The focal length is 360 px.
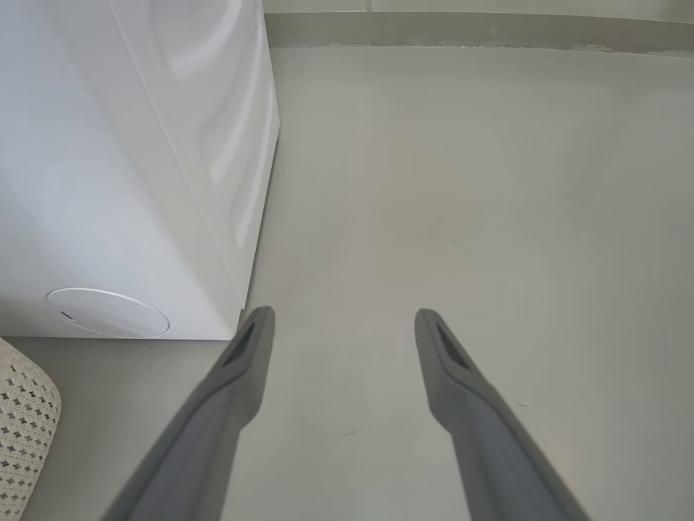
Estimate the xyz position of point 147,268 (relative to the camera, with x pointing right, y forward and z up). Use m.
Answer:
(-0.145, 0.255, -0.006)

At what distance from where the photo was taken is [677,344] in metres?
0.389

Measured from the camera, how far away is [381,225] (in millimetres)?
491

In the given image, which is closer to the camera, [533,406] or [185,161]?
[185,161]

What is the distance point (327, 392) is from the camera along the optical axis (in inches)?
14.08

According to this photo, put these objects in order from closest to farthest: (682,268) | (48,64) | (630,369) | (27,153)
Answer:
(48,64), (27,153), (630,369), (682,268)

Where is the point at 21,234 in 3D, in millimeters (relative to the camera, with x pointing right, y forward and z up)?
(-215, 223, 17)

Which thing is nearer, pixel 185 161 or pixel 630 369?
pixel 185 161

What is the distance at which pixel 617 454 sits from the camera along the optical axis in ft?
1.070

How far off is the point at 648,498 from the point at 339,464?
0.269 metres

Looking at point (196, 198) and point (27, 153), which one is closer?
point (27, 153)

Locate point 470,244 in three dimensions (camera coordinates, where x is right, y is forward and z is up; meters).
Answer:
(0.160, 0.469, 0.020)

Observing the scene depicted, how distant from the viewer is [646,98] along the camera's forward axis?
0.685 meters

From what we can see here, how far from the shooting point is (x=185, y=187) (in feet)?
0.816

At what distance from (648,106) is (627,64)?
0.172m

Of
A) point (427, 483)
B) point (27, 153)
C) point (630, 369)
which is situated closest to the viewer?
point (27, 153)

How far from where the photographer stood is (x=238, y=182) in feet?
1.228

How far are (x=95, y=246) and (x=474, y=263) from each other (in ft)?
1.294

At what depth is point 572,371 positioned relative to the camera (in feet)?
1.218

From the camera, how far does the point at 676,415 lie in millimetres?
346

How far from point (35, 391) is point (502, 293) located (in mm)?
484

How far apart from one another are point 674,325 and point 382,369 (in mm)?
334

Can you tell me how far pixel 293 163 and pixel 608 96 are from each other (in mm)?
617
